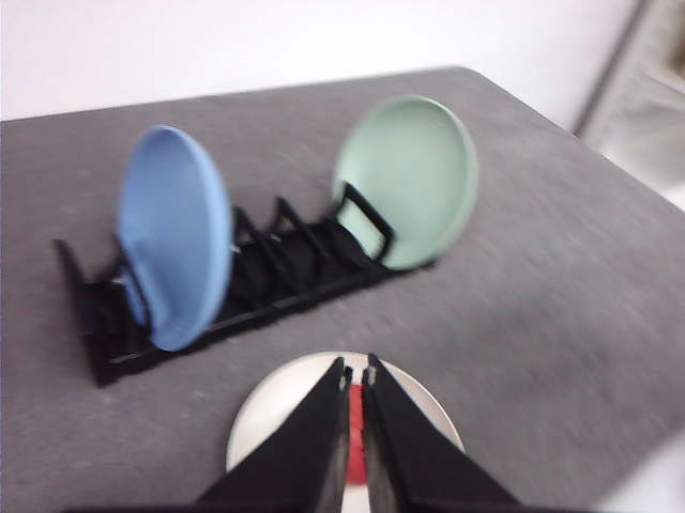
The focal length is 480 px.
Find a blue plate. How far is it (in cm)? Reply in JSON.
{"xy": [174, 229], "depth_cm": 48.0}
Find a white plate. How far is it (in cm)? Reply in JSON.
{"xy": [274, 398], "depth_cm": 44.6}
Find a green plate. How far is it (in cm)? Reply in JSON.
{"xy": [408, 155], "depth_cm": 59.6}
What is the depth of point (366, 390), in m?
0.108
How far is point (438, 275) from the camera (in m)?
0.627
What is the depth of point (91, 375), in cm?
44.8
